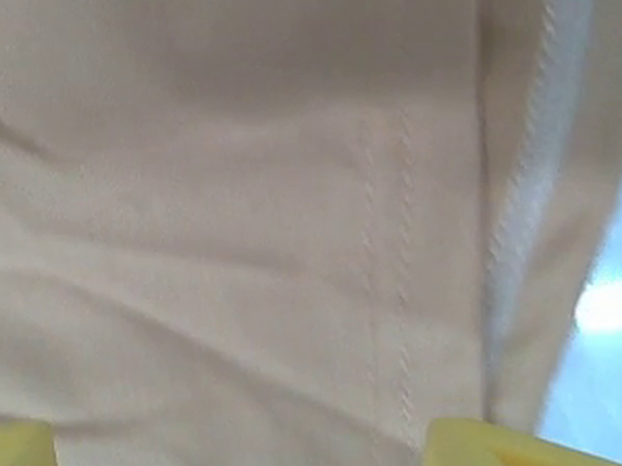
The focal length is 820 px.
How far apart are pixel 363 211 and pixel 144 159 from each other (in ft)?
0.122

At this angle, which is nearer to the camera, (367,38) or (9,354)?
(367,38)

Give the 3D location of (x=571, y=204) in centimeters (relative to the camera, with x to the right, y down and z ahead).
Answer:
(4.0, -0.5, 13.2)

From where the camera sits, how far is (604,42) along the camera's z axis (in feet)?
0.400

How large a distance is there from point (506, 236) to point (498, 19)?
3.5cm

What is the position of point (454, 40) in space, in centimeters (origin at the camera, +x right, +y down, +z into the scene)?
(2.1, -2.9, 12.3)

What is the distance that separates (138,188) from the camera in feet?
0.449

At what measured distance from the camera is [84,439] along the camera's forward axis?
159 millimetres

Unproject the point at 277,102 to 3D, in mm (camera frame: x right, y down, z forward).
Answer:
(-5, -21, 129)

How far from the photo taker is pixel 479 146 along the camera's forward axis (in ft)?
0.425

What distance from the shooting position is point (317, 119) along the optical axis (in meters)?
0.130

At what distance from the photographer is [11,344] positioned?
15.2 centimetres

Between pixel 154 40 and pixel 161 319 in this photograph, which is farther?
pixel 161 319

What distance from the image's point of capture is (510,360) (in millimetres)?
144

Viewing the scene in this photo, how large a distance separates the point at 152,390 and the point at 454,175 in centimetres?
6.8

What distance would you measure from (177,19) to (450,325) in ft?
0.223

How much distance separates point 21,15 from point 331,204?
59 millimetres

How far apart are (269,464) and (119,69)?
0.079 metres

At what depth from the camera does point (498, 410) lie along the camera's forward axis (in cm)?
14.8

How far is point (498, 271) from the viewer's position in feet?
0.453

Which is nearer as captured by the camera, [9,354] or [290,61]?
[290,61]
